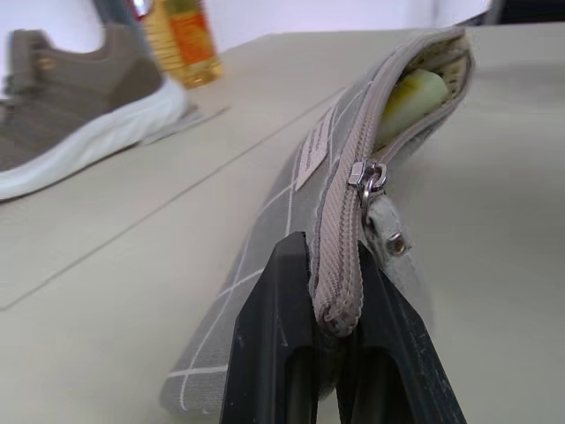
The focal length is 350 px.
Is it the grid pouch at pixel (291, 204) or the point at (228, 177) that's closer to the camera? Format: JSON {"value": "grid pouch at pixel (291, 204)"}
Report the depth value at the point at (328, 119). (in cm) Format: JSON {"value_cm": 13.8}
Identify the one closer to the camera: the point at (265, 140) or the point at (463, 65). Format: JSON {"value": "point at (463, 65)"}
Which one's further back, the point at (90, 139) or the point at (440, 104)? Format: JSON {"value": "point at (90, 139)"}
